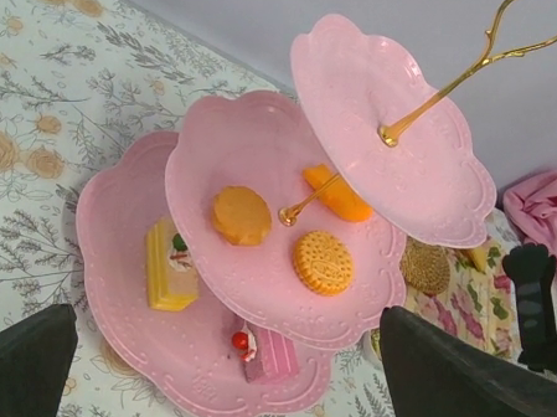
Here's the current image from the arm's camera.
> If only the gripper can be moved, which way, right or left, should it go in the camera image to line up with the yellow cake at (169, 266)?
Left
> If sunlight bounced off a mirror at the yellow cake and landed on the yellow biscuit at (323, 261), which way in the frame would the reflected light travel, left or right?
Right
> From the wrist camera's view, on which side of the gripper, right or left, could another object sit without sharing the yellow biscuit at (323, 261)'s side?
Left
